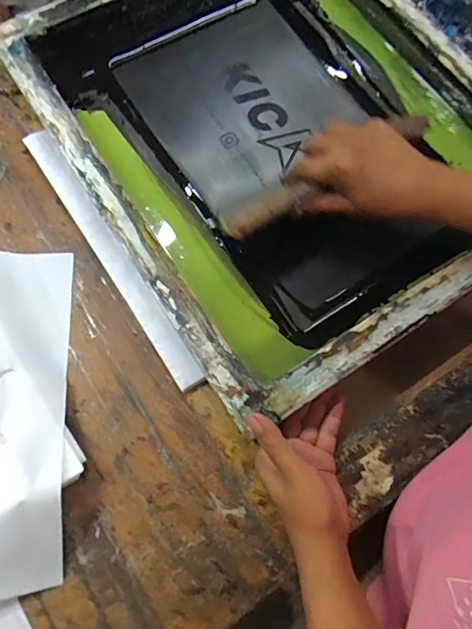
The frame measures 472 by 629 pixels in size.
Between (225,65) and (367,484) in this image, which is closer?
(367,484)

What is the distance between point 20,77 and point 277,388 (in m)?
0.46

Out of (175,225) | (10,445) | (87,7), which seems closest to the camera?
(10,445)

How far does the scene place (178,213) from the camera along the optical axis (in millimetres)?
522

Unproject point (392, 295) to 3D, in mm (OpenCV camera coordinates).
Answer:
(172, -20, 488)

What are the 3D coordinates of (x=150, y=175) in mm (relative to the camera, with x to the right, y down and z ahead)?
(-98, -160, 542)

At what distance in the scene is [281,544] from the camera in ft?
1.41

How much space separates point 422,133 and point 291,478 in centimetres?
42.0

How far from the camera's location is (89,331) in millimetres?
500

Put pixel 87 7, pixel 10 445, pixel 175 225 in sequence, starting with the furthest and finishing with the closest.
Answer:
pixel 87 7 > pixel 175 225 > pixel 10 445

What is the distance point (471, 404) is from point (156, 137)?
0.47 metres

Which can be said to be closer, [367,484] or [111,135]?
[367,484]

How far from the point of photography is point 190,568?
426mm

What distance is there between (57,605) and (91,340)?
0.823 ft

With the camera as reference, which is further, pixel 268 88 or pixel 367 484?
pixel 268 88

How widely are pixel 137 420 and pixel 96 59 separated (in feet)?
1.49

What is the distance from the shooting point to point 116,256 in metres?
0.51

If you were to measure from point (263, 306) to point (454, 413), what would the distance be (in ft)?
0.75

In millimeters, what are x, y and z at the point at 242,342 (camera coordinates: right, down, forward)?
(9, 30, 489)

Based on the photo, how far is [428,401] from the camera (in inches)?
18.29

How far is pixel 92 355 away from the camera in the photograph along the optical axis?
0.49 m

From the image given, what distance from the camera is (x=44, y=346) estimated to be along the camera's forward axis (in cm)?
48.3

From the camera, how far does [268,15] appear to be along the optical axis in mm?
603
